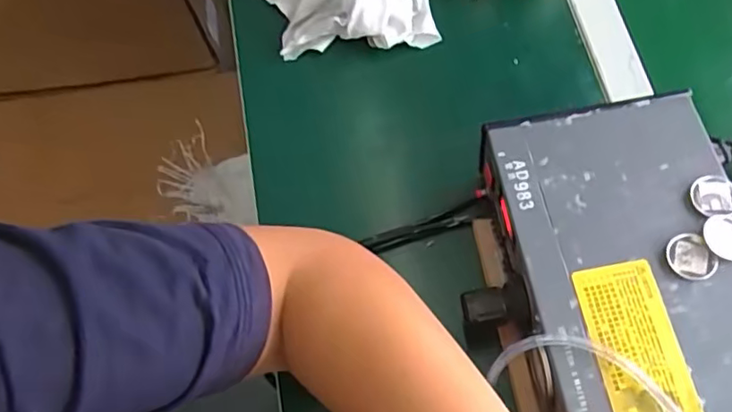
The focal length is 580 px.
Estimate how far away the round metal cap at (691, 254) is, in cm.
36.4
